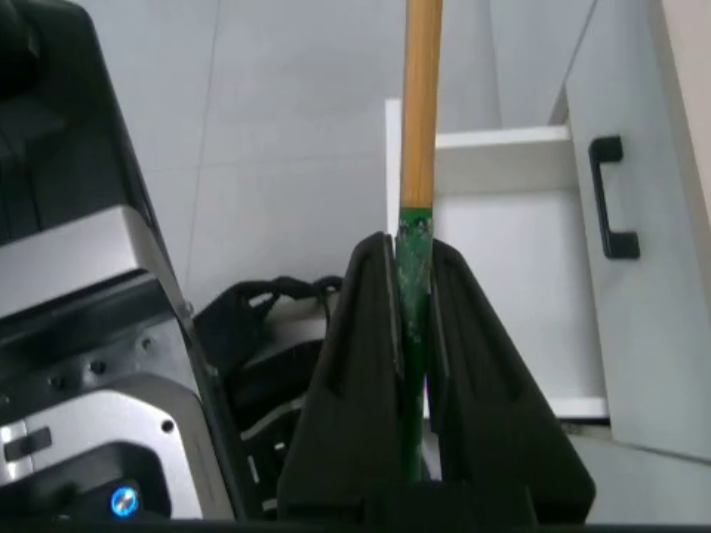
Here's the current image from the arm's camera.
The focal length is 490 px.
Query: Give me the range from the camera to the open drawer at column 491, row 252.
Result: about 63.5 cm
Query: What is the true 3D distance from the point at column 288, row 236 to the point at column 208, row 46?
Result: about 65.5 cm
Query: If I'm looking through this camera, how far away is the point at column 208, row 46?
Result: about 137.4 cm
Query: How far apart, point to point, are the open drawer at column 491, row 252 and the point at column 390, row 24?
Result: about 82.3 cm
